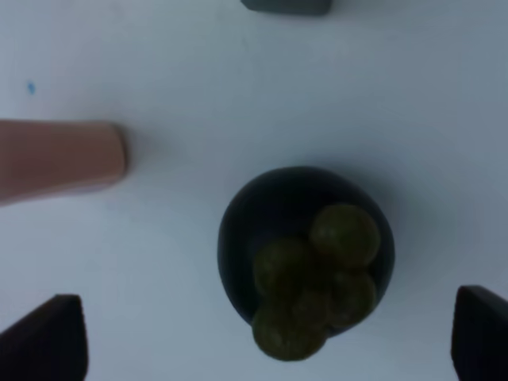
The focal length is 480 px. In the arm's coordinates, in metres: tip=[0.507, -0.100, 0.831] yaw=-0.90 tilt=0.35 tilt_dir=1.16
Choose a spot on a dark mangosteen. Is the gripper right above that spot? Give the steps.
Dark mangosteen: pixel (305, 254)
Spot straight below the gripper: (275, 286)
Offset right in the image ≈ 0.008 m
Offset up in the image ≈ 0.009 m
Image right, in the arm's axes = (cos(yaw), sin(yaw)) = (cos(-0.90), sin(-0.90)) = (0.622, -0.783)
Image up, in the arm's axes = (-sin(yaw), cos(yaw)) = (0.783, 0.622)
Move = offset right × image right + offset up × image up = 0.008 × (0.622, -0.783) + 0.009 × (0.783, 0.622) = (0.012, -0.001) m
New position = tip + move = (0.507, -0.100) + (0.012, -0.001) = (0.519, -0.101) m
Distance to move = √(0.012² + (-0.001)²) = 0.012 m
Lined up (within 0.02 m)? 0.012 < 0.02, so yes
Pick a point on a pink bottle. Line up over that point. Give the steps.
Pink bottle: pixel (59, 159)
Spot straight below the gripper: (275, 286)
Offset right in the image ≈ -0.076 m
Offset up in the image ≈ 0.036 m
Image right, in the arm's axes = (cos(yaw), sin(yaw)) = (cos(-0.90), sin(-0.90)) = (0.622, -0.783)
Image up, in the arm's axes = (-sin(yaw), cos(yaw)) = (0.783, 0.622)
Move = offset right × image right + offset up × image up = -0.076 × (0.622, -0.783) + 0.036 × (0.783, 0.622) = (-0.019, 0.082) m
New position = tip + move = (0.507, -0.100) + (-0.019, 0.082) = (0.488, -0.018) m
Distance to move = √((-0.019)² + 0.082²) = 0.084 m
Lined up already (within 0.02 m)? 0.084 ≥ 0.02, so no
